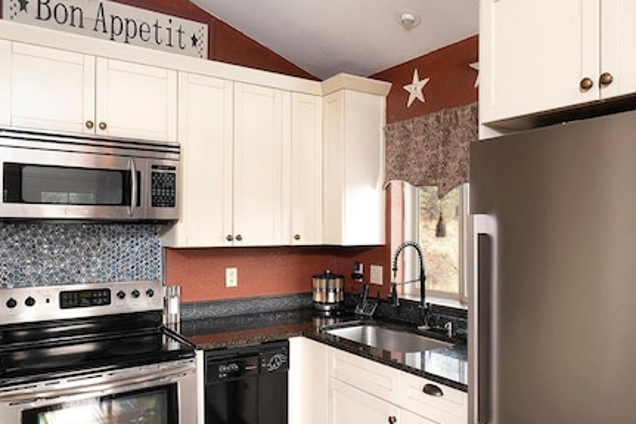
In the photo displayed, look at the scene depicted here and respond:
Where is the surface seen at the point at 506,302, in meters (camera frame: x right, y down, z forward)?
(0.55, 0.26, 1.48)

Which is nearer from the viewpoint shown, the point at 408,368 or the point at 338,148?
the point at 408,368

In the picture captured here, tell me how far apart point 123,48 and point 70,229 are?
3.12ft

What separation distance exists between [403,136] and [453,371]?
150 cm

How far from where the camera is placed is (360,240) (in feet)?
10.2

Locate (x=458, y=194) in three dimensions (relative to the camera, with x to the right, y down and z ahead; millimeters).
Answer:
(773, -96, 2836)

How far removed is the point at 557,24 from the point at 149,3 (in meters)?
2.35

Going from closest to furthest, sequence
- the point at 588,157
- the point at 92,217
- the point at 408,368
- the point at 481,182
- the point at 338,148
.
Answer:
the point at 588,157 → the point at 481,182 → the point at 408,368 → the point at 92,217 → the point at 338,148

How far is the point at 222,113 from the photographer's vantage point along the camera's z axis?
2.91 metres

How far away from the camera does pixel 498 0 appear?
1.71 meters

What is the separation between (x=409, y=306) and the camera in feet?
9.73

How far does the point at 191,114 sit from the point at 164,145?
254 millimetres

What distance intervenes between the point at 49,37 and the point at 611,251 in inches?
97.3

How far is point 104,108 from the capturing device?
2.61 m

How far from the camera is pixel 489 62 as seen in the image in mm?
1730

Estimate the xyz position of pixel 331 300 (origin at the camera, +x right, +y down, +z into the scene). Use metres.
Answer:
(0.09, 0.56, 3.31)

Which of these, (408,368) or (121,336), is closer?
(408,368)

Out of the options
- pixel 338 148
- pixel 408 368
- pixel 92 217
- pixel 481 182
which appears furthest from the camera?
pixel 338 148

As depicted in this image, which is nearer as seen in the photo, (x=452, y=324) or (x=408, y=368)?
(x=408, y=368)

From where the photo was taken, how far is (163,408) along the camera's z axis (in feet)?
7.83

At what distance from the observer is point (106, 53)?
261 cm

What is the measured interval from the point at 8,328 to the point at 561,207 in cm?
248

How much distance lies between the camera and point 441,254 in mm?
2930
